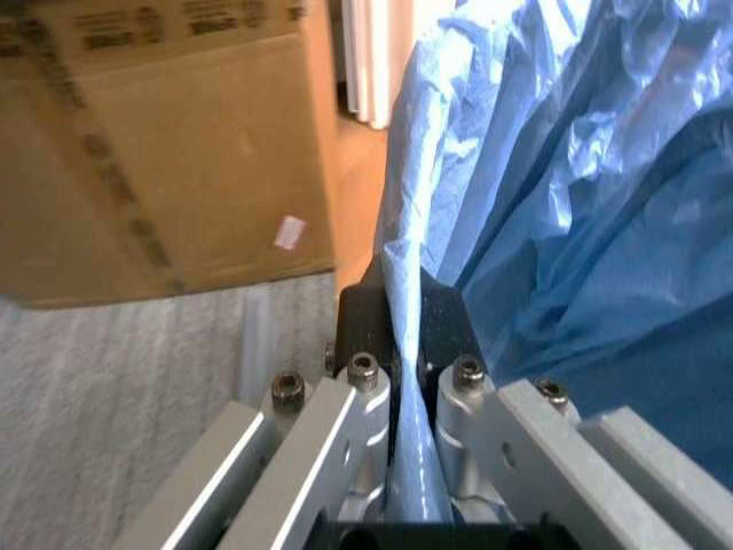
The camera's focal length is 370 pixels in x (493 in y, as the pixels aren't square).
Is the spot at 433,97 nearer the camera than the spot at 493,209 is? Return a boolean.

True

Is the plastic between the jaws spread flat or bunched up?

Bunched up

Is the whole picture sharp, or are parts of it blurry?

Parts of it are blurry, especially the left side of the background.

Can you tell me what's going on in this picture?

A metal gripper is pinching a gathered piece of thin blue plastic, with a brown carton standing on a grey surface to the left.

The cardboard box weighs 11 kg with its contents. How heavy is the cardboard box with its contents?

The cardboard box weighs 11 kg with its contents.

Tell me the distance between the spot at 493,209 and the baggy light-blue liner near 550,206. A rough figure will do.

3 centimeters.

